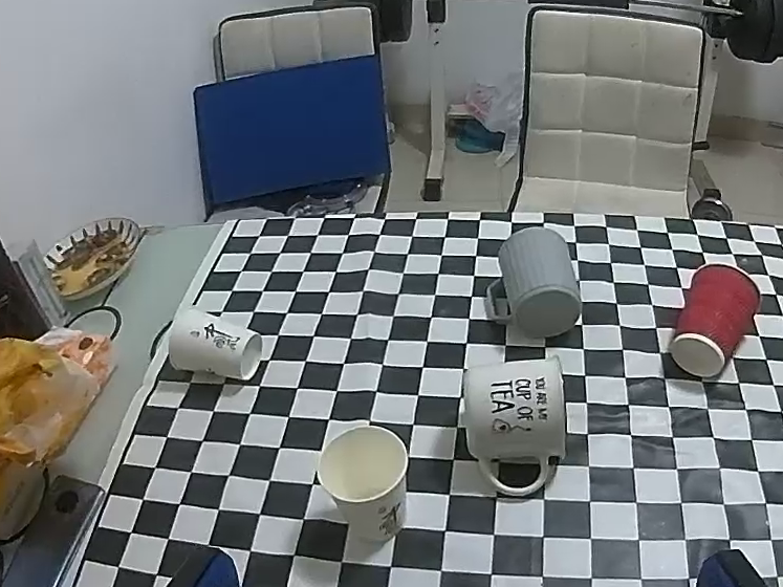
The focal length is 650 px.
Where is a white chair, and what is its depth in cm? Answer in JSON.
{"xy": [612, 121], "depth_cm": 141.2}
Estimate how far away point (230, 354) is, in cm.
67.6
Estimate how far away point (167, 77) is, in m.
1.203
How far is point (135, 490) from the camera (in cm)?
61.5
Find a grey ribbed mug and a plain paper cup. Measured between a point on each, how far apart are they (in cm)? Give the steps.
Grey ribbed mug: at (538, 281), depth ≈ 70.0 cm
Plain paper cup: at (367, 481), depth ≈ 53.0 cm
Gap in the image plane ≈ 25.0 cm
Depth gap = 70.0 − 53.0 = 17.0 cm
Distance = √(gap in the image plane² + depth gap²) = √(25.0² + 17.0²) = 30.2 cm
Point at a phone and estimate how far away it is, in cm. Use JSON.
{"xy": [52, 544], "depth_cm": 56.4}
